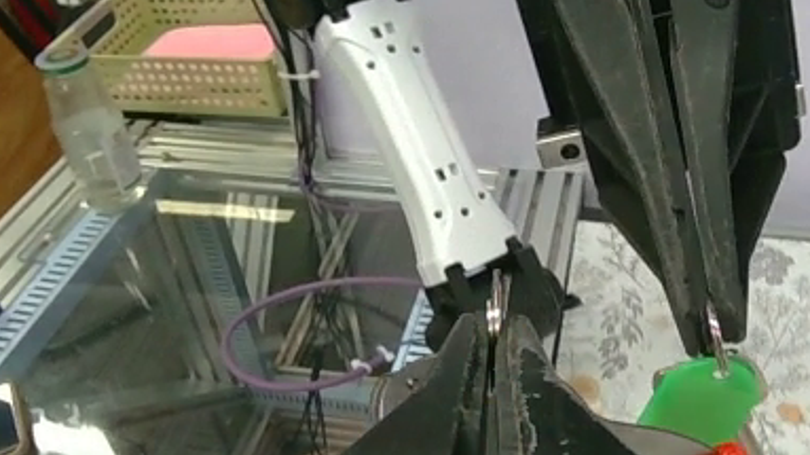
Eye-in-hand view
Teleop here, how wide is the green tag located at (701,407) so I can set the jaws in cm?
2cm

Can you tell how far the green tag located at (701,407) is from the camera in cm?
19cm

